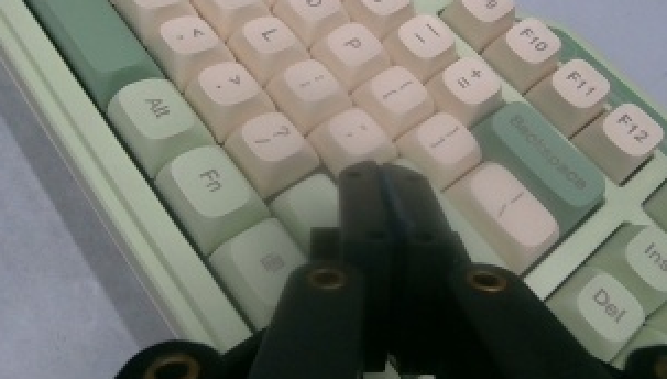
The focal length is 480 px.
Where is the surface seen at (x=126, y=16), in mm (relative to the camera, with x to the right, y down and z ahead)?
(-57, -47, 131)

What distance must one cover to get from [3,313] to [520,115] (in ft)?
0.451

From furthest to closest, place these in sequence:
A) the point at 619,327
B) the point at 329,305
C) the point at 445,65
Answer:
the point at 445,65
the point at 619,327
the point at 329,305

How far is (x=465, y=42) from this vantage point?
0.149m

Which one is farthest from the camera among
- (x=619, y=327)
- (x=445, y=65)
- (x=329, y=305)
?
(x=445, y=65)

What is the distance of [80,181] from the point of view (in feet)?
0.387

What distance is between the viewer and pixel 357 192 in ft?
0.293

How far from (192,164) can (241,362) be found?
0.057m

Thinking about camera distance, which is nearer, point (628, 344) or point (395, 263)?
point (395, 263)

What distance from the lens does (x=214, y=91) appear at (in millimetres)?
118

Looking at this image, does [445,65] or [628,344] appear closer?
[628,344]

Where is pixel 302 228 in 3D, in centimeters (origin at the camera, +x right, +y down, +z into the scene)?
(-0.7, 0.8, 10.3)

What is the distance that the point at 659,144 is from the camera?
14.3 centimetres

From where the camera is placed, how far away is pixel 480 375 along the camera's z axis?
6.1cm

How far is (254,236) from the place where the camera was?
102 millimetres

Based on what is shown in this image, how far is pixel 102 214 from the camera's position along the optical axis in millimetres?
113

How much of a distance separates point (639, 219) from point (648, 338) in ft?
0.110

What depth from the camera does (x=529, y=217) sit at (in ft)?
0.381

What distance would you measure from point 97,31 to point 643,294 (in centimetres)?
14.9

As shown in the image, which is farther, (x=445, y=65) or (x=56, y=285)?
(x=445, y=65)

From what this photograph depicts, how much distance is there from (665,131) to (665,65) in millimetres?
101

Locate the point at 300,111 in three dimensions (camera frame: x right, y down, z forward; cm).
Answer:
(-0.8, -2.0, 12.3)

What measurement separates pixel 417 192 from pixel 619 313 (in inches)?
2.37
